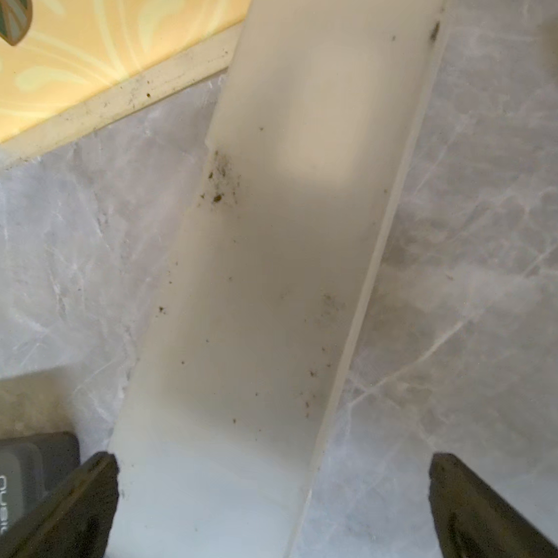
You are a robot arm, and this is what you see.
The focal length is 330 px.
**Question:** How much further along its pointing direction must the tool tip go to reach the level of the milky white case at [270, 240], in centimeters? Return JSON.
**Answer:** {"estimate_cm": 4.7}

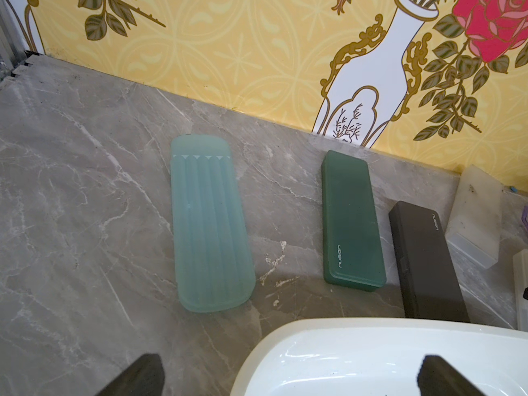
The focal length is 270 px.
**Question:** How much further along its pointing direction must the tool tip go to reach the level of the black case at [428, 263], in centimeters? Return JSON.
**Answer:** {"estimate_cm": 22.3}

